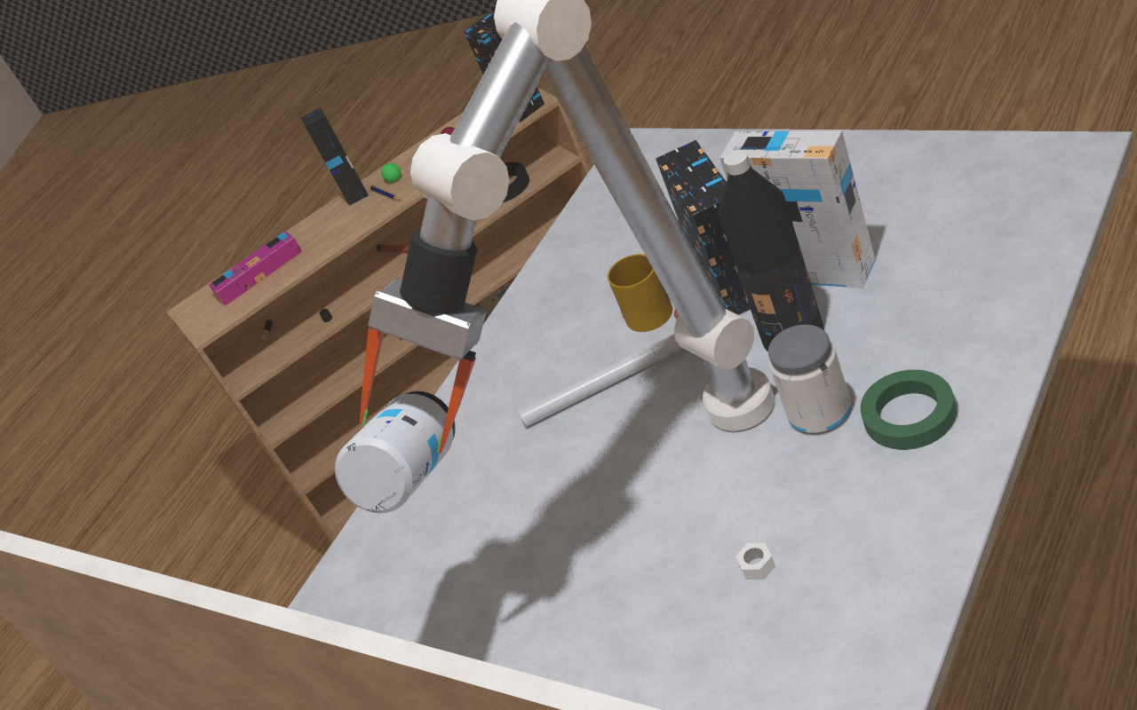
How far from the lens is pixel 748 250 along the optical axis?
70.16 inches

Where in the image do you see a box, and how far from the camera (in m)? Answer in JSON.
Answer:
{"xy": [701, 217], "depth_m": 1.882}

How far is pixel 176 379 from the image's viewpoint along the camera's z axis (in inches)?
157.14

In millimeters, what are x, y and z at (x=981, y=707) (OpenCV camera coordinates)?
(717, 613, 2410)

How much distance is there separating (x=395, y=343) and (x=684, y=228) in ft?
3.584

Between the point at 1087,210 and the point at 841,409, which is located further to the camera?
the point at 1087,210

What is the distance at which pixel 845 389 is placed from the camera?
176.4cm

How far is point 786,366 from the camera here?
67.39 inches

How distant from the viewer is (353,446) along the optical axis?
1.453m

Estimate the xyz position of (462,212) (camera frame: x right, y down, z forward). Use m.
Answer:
(-0.105, -0.141, 1.371)

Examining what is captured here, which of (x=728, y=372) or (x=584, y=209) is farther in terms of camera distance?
(x=584, y=209)

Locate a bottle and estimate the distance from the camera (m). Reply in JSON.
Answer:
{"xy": [766, 251], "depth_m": 1.779}

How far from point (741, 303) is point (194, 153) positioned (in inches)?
136.30

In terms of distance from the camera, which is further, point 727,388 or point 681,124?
point 681,124

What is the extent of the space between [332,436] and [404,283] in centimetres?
169.1

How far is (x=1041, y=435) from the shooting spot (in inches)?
109.87

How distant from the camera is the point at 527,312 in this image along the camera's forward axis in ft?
7.126

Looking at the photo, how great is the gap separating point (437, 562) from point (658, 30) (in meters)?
2.997

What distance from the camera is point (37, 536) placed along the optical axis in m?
3.680
